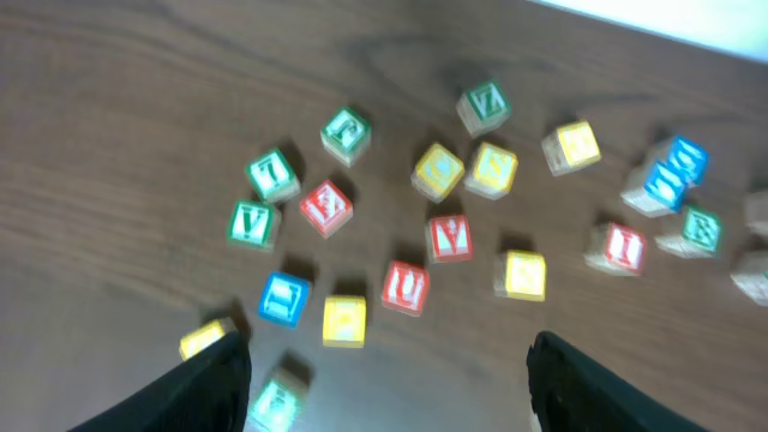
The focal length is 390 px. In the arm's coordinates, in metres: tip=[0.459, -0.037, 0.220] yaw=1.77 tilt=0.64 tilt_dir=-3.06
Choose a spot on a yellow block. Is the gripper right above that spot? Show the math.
Yellow block: at (345, 307)
Spot straight below the gripper: (360, 310)
Error right in the image: about -0.012 m
Error up in the image: about 0.001 m
Image right, in the arm's axes = (cos(yaw), sin(yaw)) = (cos(1.77), sin(1.77)) = (-0.198, 0.980)
Image up, in the arm's axes = (-sin(yaw), cos(yaw)) = (-0.980, -0.198)
Move = error right * image right + error up * image up = -0.012 * (-0.198, 0.980) + 0.001 * (-0.980, -0.198) = (0.001, -0.012) m
New position = tip + move = (0.459, -0.037) + (0.001, -0.012) = (0.460, -0.049) m
Length of the move = sqrt(0.001^2 + (-0.012)^2) = 0.012 m
Lined up (within 0.02 m)? 0.012 < 0.02, so yes
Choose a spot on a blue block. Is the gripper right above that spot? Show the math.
Blue block: at (286, 289)
Spot straight below the gripper: (360, 310)
Error right in the image: about -0.054 m
Error up in the image: about 0.014 m
Image right, in the arm's axes = (cos(yaw), sin(yaw)) = (cos(1.77), sin(1.77)) = (-0.198, 0.980)
Image up, in the arm's axes = (-sin(yaw), cos(yaw)) = (-0.980, -0.198)
Move = error right * image right + error up * image up = -0.054 * (-0.198, 0.980) + 0.014 * (-0.980, -0.198) = (-0.003, -0.056) m
New position = tip + move = (0.459, -0.037) + (-0.003, -0.056) = (0.456, -0.093) m
Length of the move = sqrt((-0.003)^2 + (-0.056)^2) = 0.056 m
Lined up (within 0.02 m)? 0.056 >= 0.02, so no
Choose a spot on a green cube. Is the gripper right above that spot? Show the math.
Green cube: at (345, 133)
Spot straight below the gripper: (360, 310)
Error right in the image: about -0.016 m
Error up in the image: about 0.135 m
Image right, in the arm's axes = (cos(yaw), sin(yaw)) = (cos(1.77), sin(1.77)) = (-0.198, 0.980)
Image up, in the arm's axes = (-sin(yaw), cos(yaw)) = (-0.980, -0.198)
Move = error right * image right + error up * image up = -0.016 * (-0.198, 0.980) + 0.135 * (-0.980, -0.198) = (-0.129, -0.042) m
New position = tip + move = (0.459, -0.037) + (-0.129, -0.042) = (0.330, -0.079) m
Length of the move = sqrt((-0.129)^2 + (-0.042)^2) = 0.136 m
Lined up (within 0.02 m)? 0.136 >= 0.02, so no
